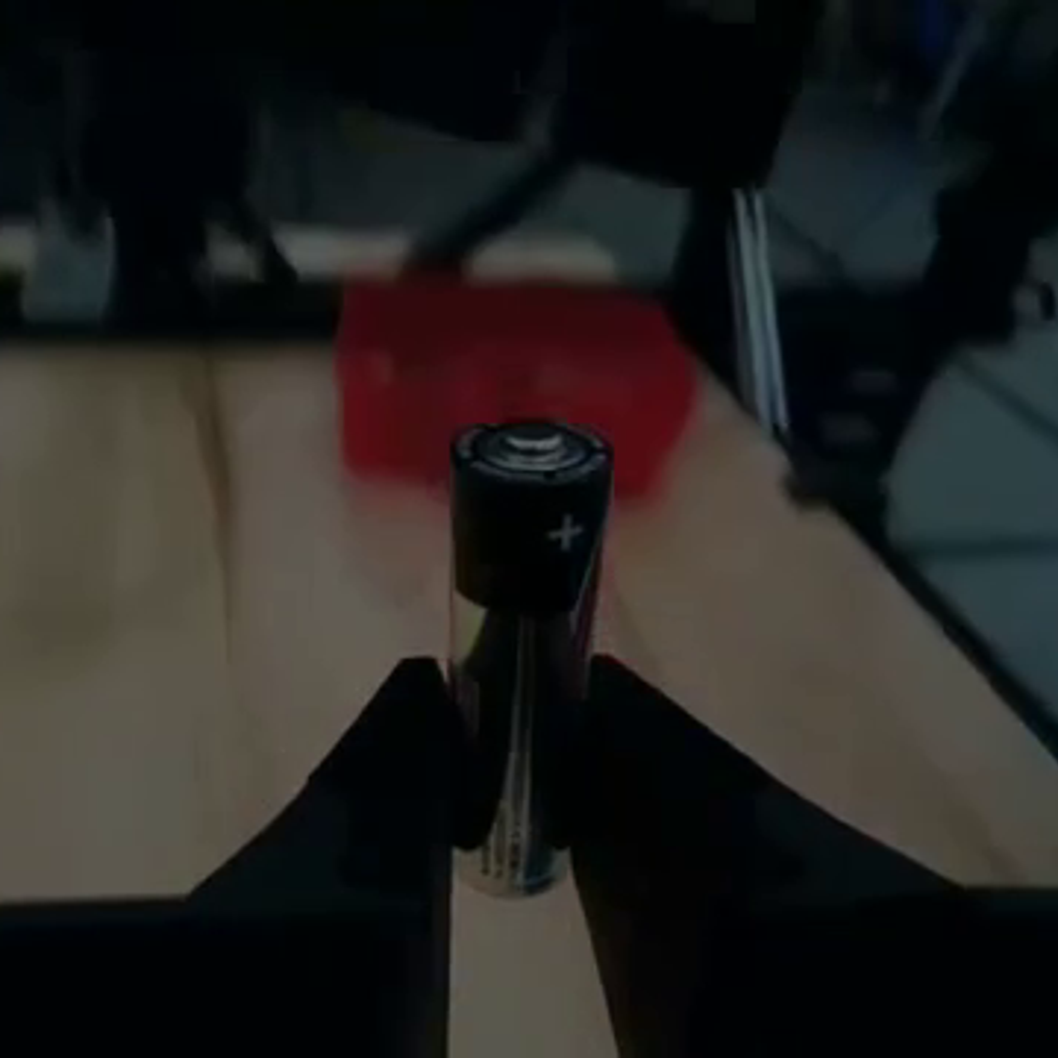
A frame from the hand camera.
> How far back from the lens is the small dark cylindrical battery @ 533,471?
Around 7.6 centimeters
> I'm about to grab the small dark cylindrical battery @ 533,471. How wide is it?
Around 1.2 centimeters
